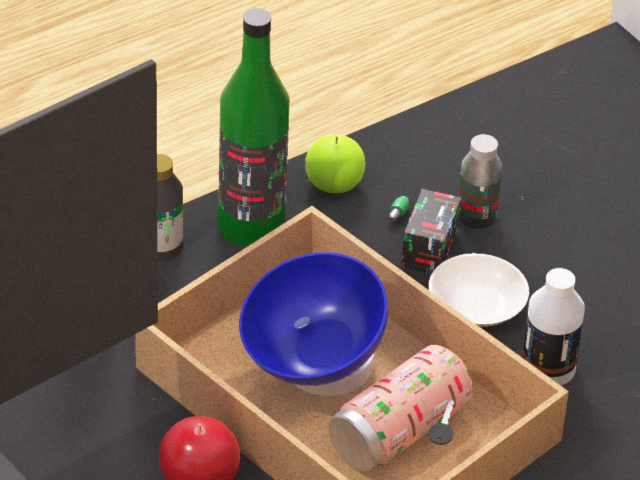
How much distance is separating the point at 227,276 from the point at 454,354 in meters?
0.27

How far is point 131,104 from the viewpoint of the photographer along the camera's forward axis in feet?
8.23

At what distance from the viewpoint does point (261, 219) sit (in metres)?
2.99

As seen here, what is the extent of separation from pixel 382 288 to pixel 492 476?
0.23m

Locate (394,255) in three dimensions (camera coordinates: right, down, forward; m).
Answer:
(0.084, 0.017, 3.012)

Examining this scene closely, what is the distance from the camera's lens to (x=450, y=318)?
9.345 feet

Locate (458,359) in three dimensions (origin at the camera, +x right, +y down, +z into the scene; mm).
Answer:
(145, 125, 2795)

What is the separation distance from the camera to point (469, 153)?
9.852 feet

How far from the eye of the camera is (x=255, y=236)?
3.00 metres

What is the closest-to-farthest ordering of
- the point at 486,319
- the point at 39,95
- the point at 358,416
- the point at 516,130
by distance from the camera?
1. the point at 358,416
2. the point at 486,319
3. the point at 516,130
4. the point at 39,95

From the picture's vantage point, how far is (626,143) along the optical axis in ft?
10.38

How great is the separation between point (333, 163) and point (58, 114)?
0.64 metres

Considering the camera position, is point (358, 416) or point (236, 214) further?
point (236, 214)

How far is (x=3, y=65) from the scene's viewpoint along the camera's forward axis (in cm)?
431.0

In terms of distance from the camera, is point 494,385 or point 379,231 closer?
point 494,385

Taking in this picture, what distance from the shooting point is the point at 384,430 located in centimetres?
273.0

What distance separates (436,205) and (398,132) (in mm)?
196
